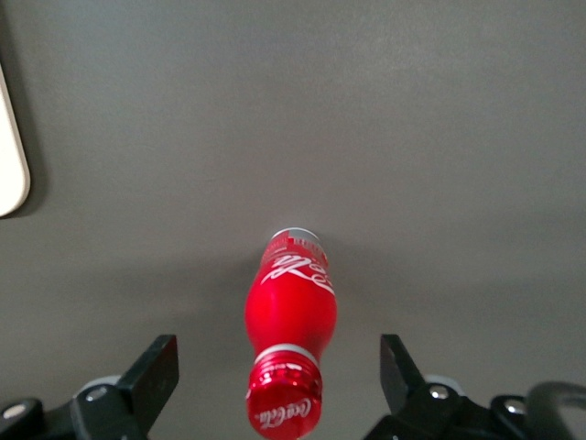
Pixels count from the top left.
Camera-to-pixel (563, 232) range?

28.1 cm

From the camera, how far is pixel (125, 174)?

27.1 cm

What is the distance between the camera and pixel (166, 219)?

27.7 cm

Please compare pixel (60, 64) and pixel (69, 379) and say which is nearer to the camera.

pixel (60, 64)

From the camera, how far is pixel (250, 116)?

26.4 cm

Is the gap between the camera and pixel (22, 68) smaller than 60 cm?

yes

